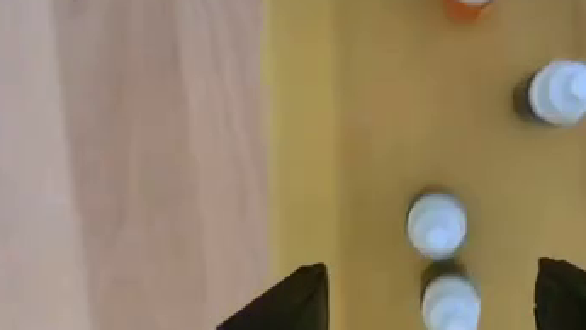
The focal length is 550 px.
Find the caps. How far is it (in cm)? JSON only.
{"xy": [435, 227], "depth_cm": 15.6}
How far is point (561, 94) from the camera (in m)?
0.15
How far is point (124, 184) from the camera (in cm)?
20.6
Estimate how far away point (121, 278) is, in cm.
20.9
